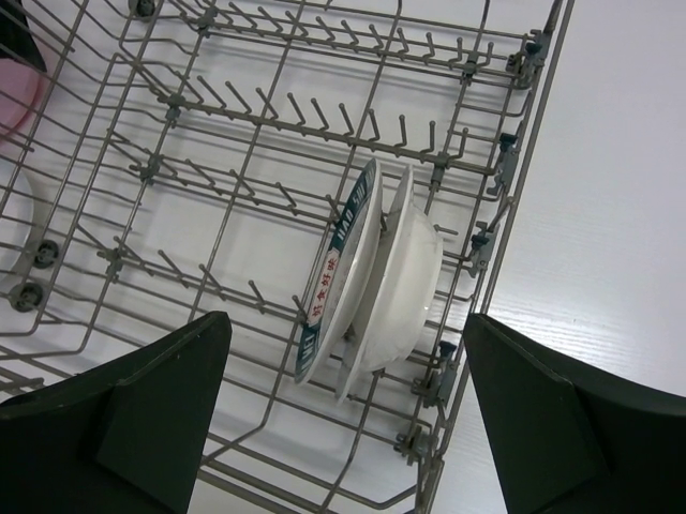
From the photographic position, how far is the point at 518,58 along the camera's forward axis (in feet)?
1.372

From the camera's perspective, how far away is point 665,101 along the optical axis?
16.24 inches

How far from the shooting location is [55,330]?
18.86 inches

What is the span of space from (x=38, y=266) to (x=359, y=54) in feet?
1.438

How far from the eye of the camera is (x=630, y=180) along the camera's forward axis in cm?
40.4

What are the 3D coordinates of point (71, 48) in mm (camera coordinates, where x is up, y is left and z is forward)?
(242, 316, 471)

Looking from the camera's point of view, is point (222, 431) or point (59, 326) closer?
point (222, 431)

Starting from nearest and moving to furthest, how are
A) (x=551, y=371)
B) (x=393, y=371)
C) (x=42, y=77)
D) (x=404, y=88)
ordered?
1. (x=551, y=371)
2. (x=393, y=371)
3. (x=404, y=88)
4. (x=42, y=77)

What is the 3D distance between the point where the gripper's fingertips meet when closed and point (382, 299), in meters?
0.093

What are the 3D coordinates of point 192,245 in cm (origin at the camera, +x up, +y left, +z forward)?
(1.8, 17.5, 46.4)

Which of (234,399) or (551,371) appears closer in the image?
(551,371)

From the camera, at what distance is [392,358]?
0.281 meters

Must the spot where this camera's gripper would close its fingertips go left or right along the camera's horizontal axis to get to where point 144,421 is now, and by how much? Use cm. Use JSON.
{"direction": "left", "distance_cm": 4.1}

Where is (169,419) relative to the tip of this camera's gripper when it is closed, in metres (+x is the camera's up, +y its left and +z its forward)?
(-0.016, 0.041, -0.048)

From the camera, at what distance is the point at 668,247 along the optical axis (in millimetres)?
389

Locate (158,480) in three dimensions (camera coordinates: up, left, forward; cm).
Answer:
(-5.0, 4.4, 9.5)

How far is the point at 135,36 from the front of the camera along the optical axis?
51.2 centimetres

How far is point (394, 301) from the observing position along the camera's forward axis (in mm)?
254

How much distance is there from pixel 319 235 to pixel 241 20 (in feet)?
0.900

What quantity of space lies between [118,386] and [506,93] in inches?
17.66

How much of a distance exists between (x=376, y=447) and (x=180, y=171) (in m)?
0.364

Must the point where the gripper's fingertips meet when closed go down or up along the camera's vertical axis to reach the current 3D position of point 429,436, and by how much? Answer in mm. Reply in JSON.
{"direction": "down", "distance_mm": 132}

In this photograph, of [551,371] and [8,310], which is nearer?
[551,371]

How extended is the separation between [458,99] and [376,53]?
0.101 m

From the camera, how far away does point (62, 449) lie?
0.210 ft

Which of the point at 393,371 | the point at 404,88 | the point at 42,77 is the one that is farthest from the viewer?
the point at 42,77

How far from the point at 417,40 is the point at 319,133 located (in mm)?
149
